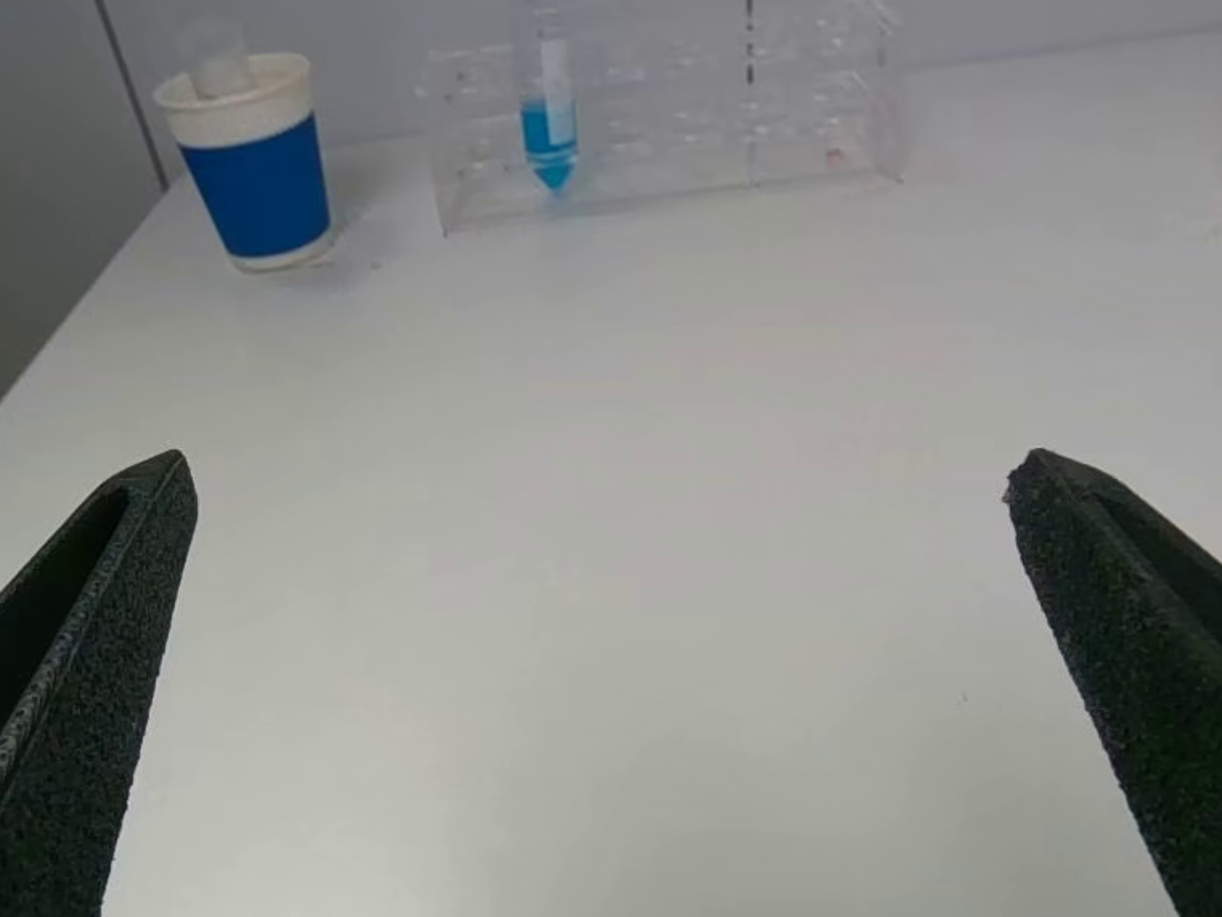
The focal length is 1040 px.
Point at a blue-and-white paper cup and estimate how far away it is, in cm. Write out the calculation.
Location: (243, 134)
Edges: (235, 95), (282, 267)
Apparent size = √((282 − 235)² + (267 − 95)²) = 178 px
Physical size ≈ 9.0 cm
Distance = focal length × physical size ÷ apparent size = 1040 × 9.0 ÷ 178 = 52.6 cm
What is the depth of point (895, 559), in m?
0.309
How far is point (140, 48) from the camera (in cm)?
69.0
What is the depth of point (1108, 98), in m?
0.568
